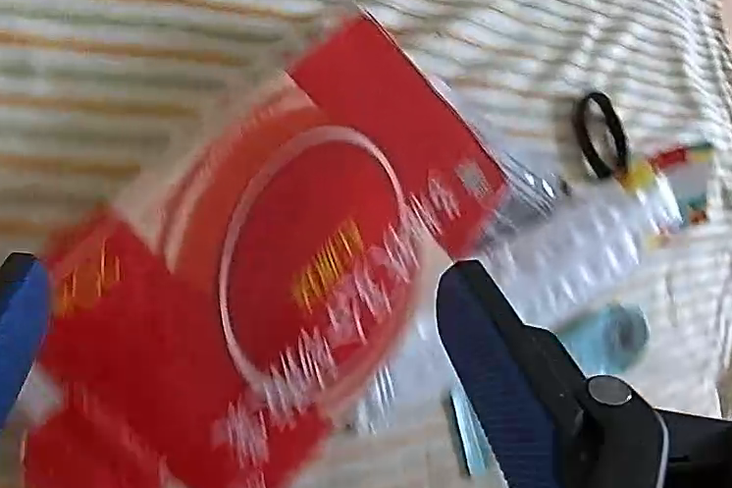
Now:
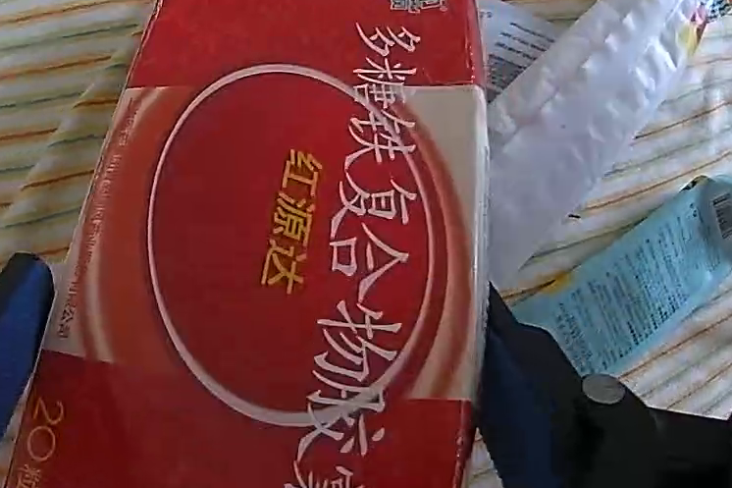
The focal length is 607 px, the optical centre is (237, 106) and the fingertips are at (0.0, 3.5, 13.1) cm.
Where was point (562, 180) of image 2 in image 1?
[536, 311]
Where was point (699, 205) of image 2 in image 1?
[609, 324]
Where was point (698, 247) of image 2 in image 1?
[603, 356]
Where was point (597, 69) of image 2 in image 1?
[583, 242]
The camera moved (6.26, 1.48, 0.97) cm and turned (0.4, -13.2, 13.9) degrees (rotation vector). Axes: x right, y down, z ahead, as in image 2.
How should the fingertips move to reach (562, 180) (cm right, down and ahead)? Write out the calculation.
Same point in image 1: (536, 311)
Lens distortion: too large to triangulate
Estimated depth ≈ 14.5 cm
Right of the camera ≈ 8.7 cm
Down from the camera ≈ 2.0 cm
From the fingertips = (right, down, depth) - fingertips = (8.7, 2.0, 14.5) - (0.0, 3.5, 13.1) = (8.7, -1.5, 1.4) cm
Between the fingers? no
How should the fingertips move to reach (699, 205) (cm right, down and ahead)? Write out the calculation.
Same point in image 1: (609, 324)
Lens distortion: too large to triangulate
Estimated depth ≈ 14.5 cm
Right of the camera ≈ 14.2 cm
Down from the camera ≈ 3.1 cm
From the fingertips = (right, down, depth) - fingertips = (14.2, 3.1, 14.5) - (0.0, 3.5, 13.1) = (14.2, -0.4, 1.4) cm
Between the fingers? no
